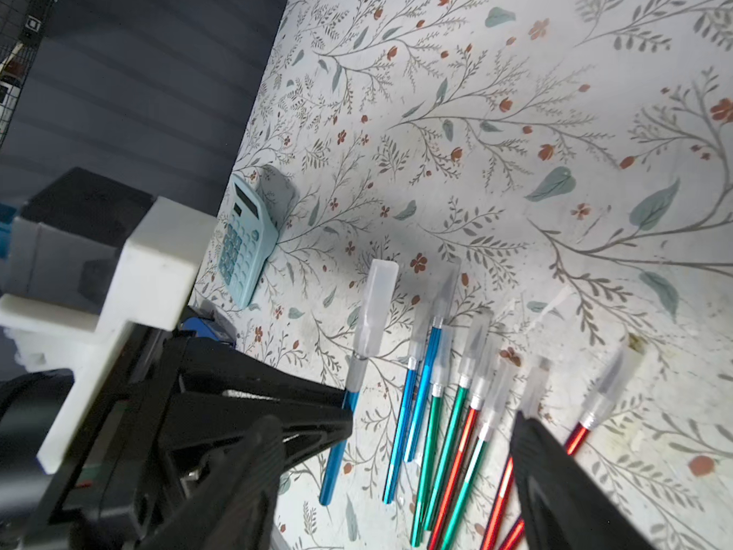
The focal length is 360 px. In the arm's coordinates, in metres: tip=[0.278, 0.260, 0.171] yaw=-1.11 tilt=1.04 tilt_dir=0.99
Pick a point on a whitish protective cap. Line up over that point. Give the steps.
Whitish protective cap: pixel (538, 375)
Spot straight below the gripper: (579, 412)
Gap right in the image ≈ -0.022 m
Gap up in the image ≈ 0.018 m
Image right, in the arm's axes = (cos(yaw), sin(yaw)) = (cos(-1.11), sin(-1.11)) = (0.445, -0.896)
Image up, in the arm's axes = (-sin(yaw), cos(yaw)) = (0.896, 0.445)
Move = gap right * image right + gap up * image up = -0.022 * (0.445, -0.896) + 0.018 * (0.896, 0.445) = (0.006, 0.028) m
Goal = tip + move = (0.278, 0.260) + (0.006, 0.028) = (0.284, 0.288) m
Distance to move = sqrt(0.006^2 + 0.028^2) = 0.029 m
Lined up before the move (within 0.02 m)? 0.029 >= 0.02, so no
